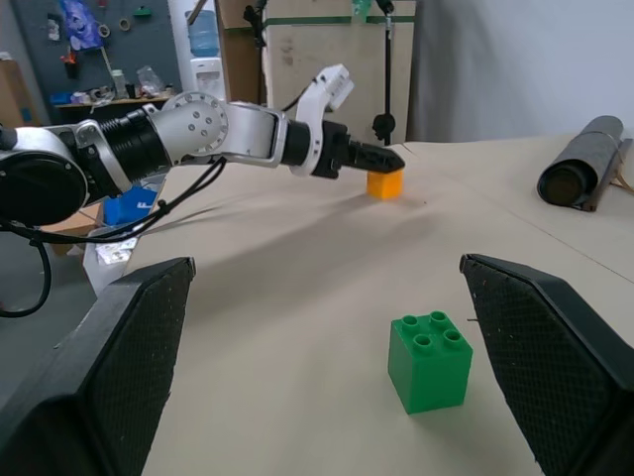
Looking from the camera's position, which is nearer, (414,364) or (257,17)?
(414,364)

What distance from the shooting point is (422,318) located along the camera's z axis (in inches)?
8.18

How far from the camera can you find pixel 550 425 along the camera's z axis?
6.8 centimetres

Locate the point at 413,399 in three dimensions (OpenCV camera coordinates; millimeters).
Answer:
(51, 82, 195)

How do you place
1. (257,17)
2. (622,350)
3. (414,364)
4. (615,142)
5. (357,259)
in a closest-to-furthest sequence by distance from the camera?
(622,350)
(414,364)
(357,259)
(615,142)
(257,17)

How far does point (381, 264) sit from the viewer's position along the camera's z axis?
0.34m

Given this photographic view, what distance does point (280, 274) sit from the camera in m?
0.33

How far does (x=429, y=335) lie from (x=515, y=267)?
12.4 centimetres

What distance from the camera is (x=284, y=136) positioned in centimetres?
37.5

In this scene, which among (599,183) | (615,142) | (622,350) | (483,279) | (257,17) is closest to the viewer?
(622,350)

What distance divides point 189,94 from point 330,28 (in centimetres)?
75.8

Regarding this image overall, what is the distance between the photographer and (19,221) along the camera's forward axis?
0.28m

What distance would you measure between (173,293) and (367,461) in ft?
0.46

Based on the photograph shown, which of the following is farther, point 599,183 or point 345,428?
point 599,183

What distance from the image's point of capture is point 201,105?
0.34 m

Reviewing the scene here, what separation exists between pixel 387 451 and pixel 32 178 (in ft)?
0.95

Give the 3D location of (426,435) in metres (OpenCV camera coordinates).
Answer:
(0.056, 0.098, 0.190)

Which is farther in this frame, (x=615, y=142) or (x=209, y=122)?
(x=615, y=142)

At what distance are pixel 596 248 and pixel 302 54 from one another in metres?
0.85

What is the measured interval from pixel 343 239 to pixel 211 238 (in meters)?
0.13

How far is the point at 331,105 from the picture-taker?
41.5 cm

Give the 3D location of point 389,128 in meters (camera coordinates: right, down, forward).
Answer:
(0.209, -0.287, 1.046)

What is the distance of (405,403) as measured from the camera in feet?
0.66
